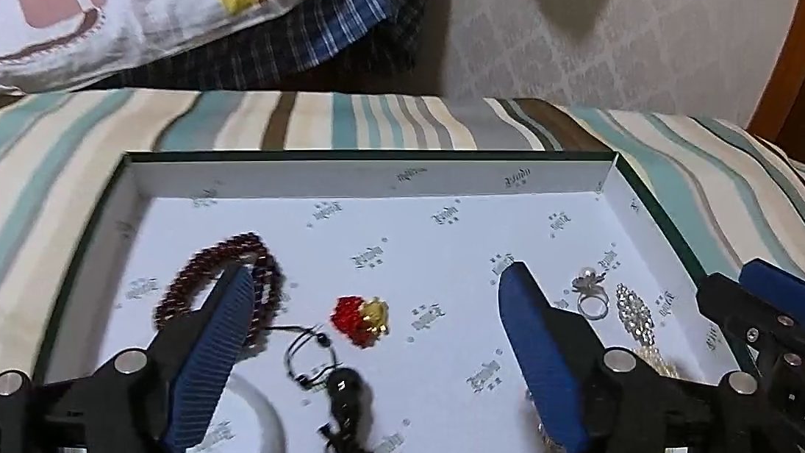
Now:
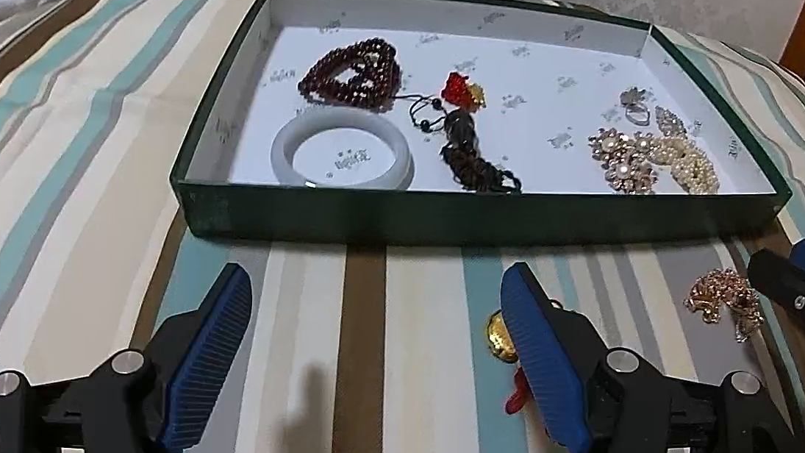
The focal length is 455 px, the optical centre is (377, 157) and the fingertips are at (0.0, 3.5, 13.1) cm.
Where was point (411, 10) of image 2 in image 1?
[304, 173]
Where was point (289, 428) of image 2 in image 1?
out of view
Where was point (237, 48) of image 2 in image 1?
[85, 251]
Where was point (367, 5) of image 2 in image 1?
[248, 171]
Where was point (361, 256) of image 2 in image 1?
out of view
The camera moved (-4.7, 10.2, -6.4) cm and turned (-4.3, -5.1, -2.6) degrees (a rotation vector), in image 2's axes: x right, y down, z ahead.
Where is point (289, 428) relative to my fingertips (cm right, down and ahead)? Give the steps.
Match in image 1: out of view, so can't triangulate
Estimated depth ≈ 13.2 cm
Right of the camera ≈ -3.0 cm
Down from the camera ≈ 9.2 cm
Offset = (right, down, depth) - fingertips = (-3.0, 9.2, 13.2) - (0.0, 3.5, 13.1) = (-3.0, 5.7, 0.1) cm
Would the fingertips close on that exact spot? no
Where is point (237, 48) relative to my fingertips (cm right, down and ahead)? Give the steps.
Match in image 1: (85, 251)
Lens distortion: too large to triangulate
Estimated depth ≈ 26.0 cm
Right of the camera ≈ -8.5 cm
Down from the camera ≈ -6.6 cm
Offset = (right, down, depth) - fingertips = (-8.5, -6.6, 26.0) - (0.0, 3.5, 13.1) = (-8.5, -10.1, 12.9) cm
Would the fingertips close on that exact spot? no
